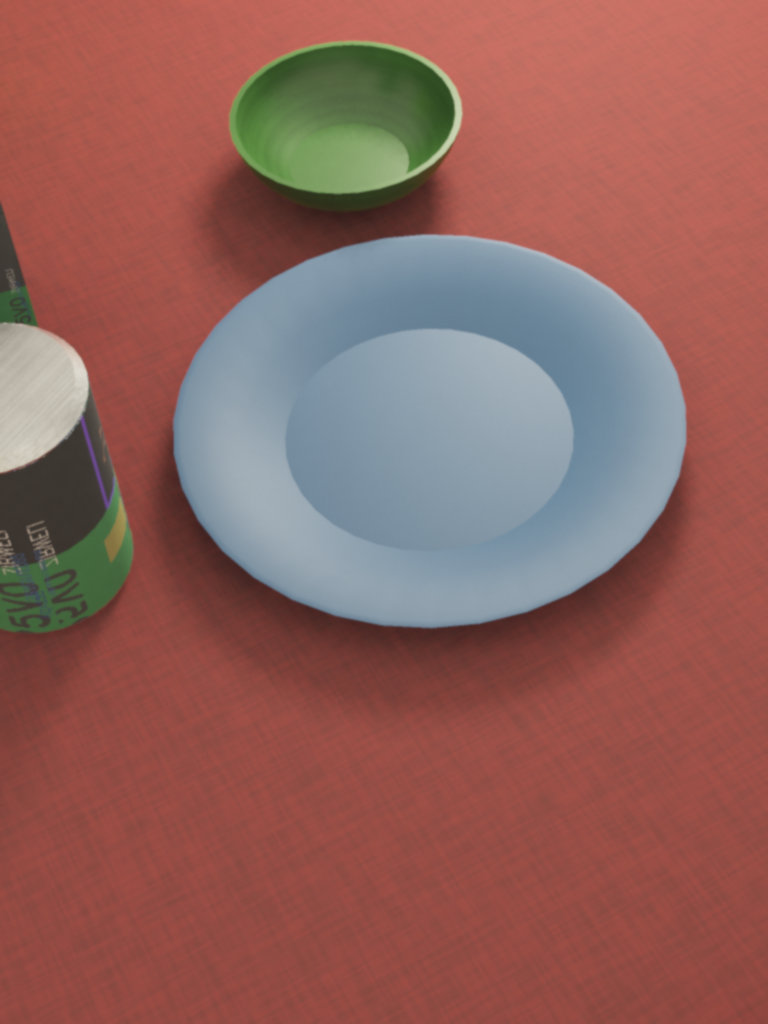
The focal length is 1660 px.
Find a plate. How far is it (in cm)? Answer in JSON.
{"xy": [429, 431], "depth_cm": 72.2}
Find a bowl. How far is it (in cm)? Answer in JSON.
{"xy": [346, 124], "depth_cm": 84.7}
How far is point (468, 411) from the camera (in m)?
0.727
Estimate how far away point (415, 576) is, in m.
0.668
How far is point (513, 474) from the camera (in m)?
0.705
